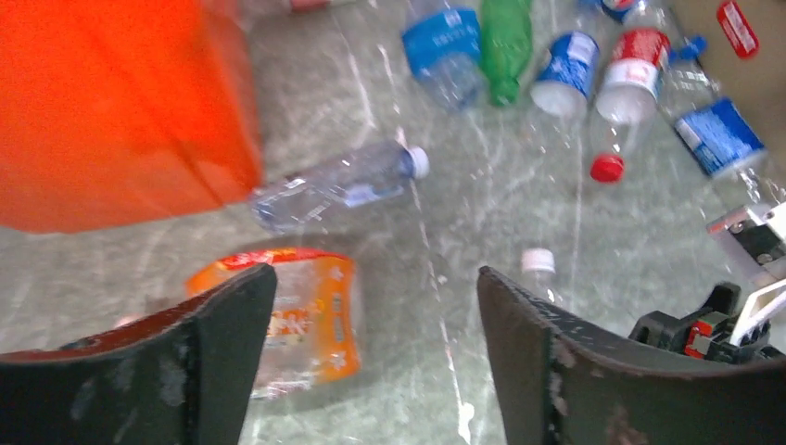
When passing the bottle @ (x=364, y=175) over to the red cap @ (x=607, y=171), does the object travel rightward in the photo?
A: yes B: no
A
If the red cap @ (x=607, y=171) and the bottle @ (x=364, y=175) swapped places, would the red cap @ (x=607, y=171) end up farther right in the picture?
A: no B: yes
A
